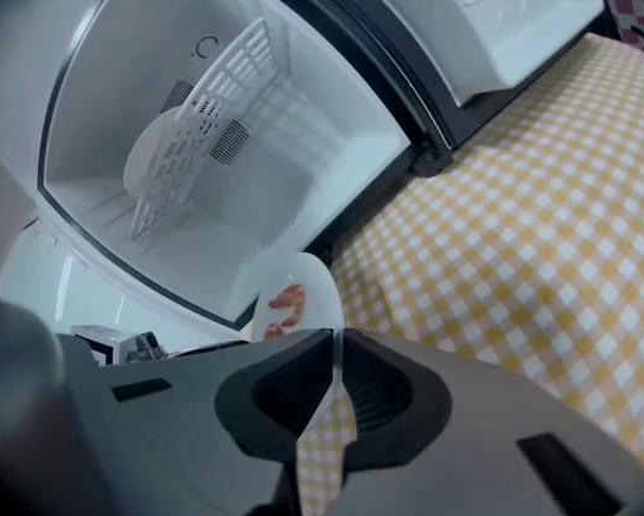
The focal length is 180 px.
Given the spot at column 172, row 246 and the spot at column 459, row 240, return the one closer to the camera. Use a full sentence. Answer: Of the spot at column 172, row 246 and the spot at column 459, row 240, the lower depth value goes to the spot at column 459, row 240.
depth of the spot at column 353, row 233
Use a full sentence. Answer: Seen from the camera, the spot at column 353, row 233 lies at a depth of 10.4 inches.
Can you measure the spot at column 172, row 246 to the spot at column 283, row 178? Use a full sentence. Answer: The distance from the spot at column 172, row 246 to the spot at column 283, row 178 is 10.2 inches.
depth of the spot at column 331, row 103
Use a full sentence. Answer: The spot at column 331, row 103 appears at a camera distance of 9.2 inches.
Depth estimate for the spot at column 402, row 146, please. Use a full sentence. Answer: Looking through the camera, the spot at column 402, row 146 is about 6.9 inches away.
